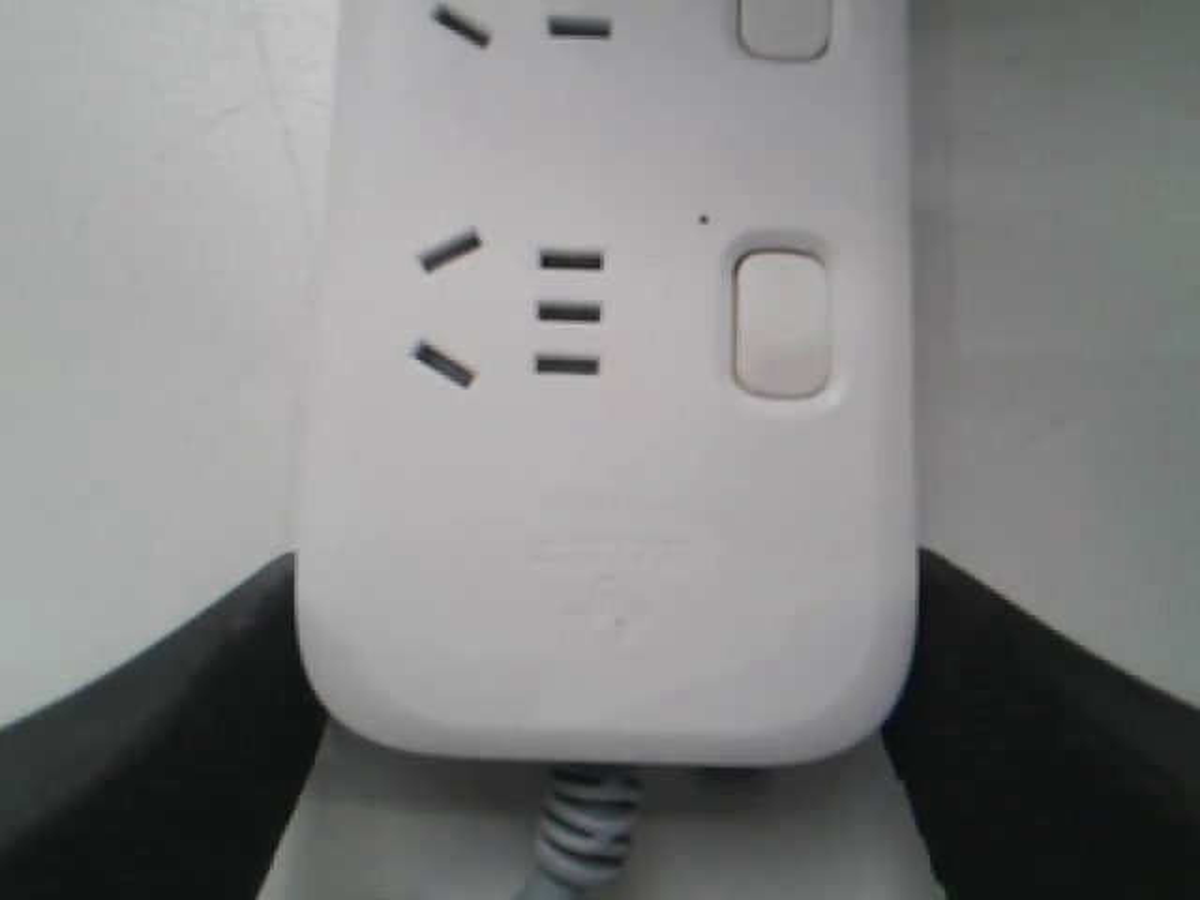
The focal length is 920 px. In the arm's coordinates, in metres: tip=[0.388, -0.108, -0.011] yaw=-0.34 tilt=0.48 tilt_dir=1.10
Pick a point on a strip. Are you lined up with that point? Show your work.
Strip: pixel (610, 469)
Going straight down, the gripper lands at: (609, 654)
Gap right in the picture: about -0.002 m
Gap up in the picture: about 0.023 m
Picture right, in the arm's axes = (cos(yaw), sin(yaw)) = (cos(-0.34), sin(-0.34)) = (0.943, -0.333)
Picture up, in the arm's axes = (-sin(yaw), cos(yaw)) = (0.333, 0.943)
Move = gap right * picture right + gap up * picture up = -0.002 * (0.943, -0.333) + 0.023 * (0.333, 0.943) = (0.006, 0.022) m
Goal = tip + move = (0.388, -0.108) + (0.006, 0.022) = (0.394, -0.086) m
Distance to move = sqrt(0.006^2 + 0.022^2) = 0.023 m
Lined up (within 0.02 m)? 0.023 >= 0.02, so no
